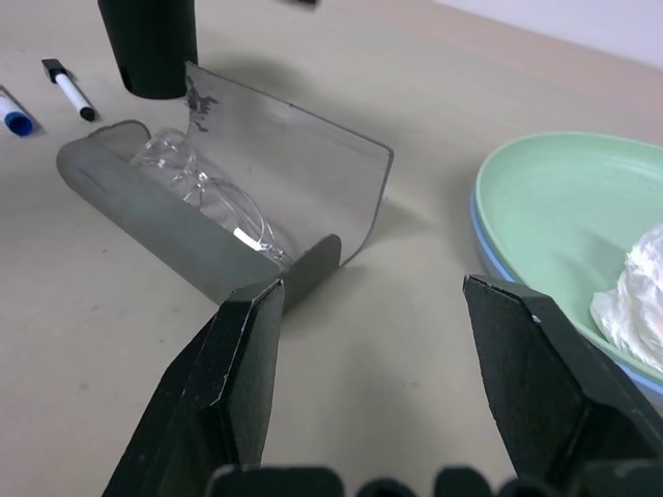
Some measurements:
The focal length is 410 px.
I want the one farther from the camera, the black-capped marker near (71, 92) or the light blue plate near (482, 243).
the black-capped marker
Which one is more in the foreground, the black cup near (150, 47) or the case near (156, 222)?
the case
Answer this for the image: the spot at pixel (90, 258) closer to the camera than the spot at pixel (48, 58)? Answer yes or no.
yes
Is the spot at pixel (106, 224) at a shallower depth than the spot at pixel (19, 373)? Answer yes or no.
no
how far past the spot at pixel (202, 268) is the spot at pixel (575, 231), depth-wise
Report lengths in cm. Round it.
about 7 centimetres
